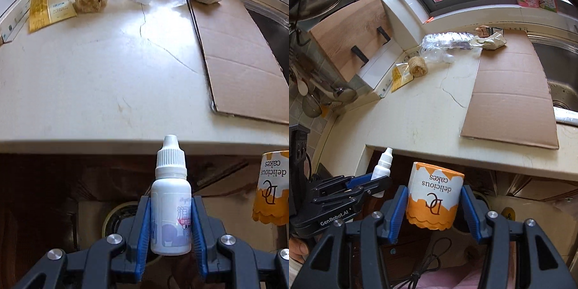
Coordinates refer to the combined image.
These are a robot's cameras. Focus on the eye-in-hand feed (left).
I'm trying to tell which is farther from the camera, the cream counter at pixel (92, 80) or the small white dropper bottle at pixel (171, 211).
Answer: The cream counter
Is the small white dropper bottle at pixel (171, 211) small enough across to fit a 1.3 centimeters opening? Write 1 for yes and 0 for no.
Answer: 0
Depth of the flat cardboard sheet at pixel (236, 54) from the viewer? In cm, please. Round it.
Answer: 28 centimeters
